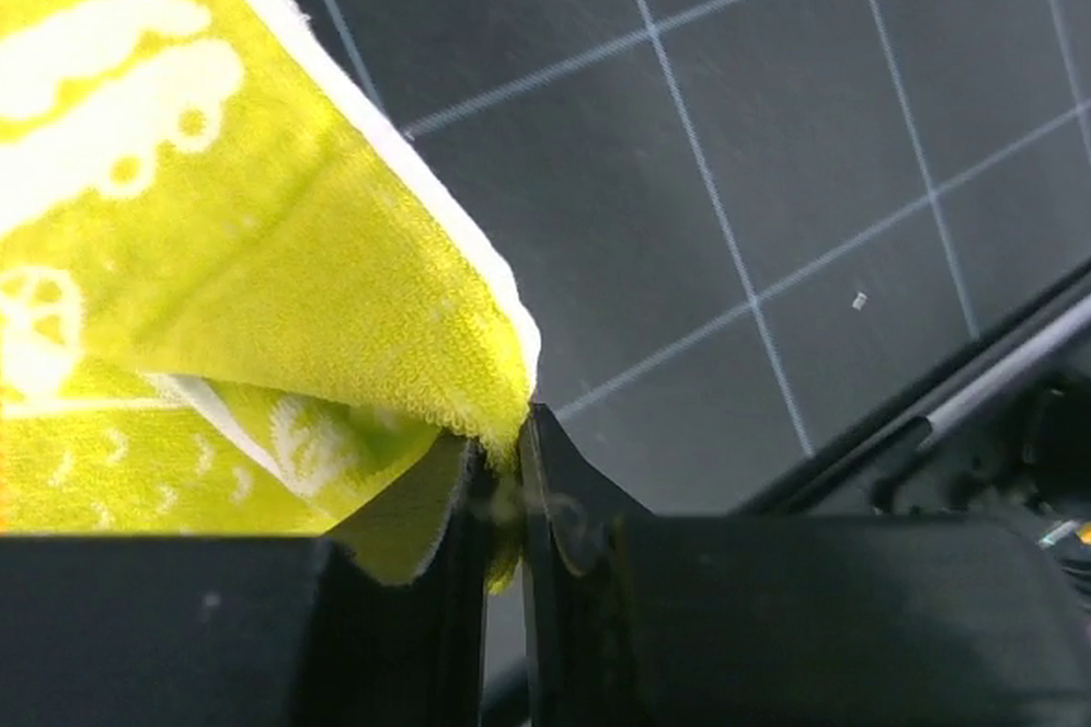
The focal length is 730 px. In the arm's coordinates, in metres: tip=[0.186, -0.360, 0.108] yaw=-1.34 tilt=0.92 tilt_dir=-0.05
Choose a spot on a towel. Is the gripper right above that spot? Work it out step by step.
Towel: at (214, 309)
Going straight down, the gripper lands at: (503, 422)
Offset right in the image ~ -0.056 m
Offset up in the image ~ 0.023 m
Image right, in the arm's axes = (cos(yaw), sin(yaw)) = (cos(-1.34), sin(-1.34)) = (0.229, -0.973)
Image up, in the arm's axes = (-sin(yaw), cos(yaw)) = (0.973, 0.229)
Move = offset right * image right + offset up * image up = -0.056 * (0.229, -0.973) + 0.023 * (0.973, 0.229) = (0.010, 0.060) m
Goal = tip + move = (0.186, -0.360) + (0.010, 0.060) = (0.196, -0.300) m
Distance to move = sqrt(0.010**2 + 0.060**2) = 0.061 m
Lined up (within 0.02 m)? 0.061 >= 0.02, so no
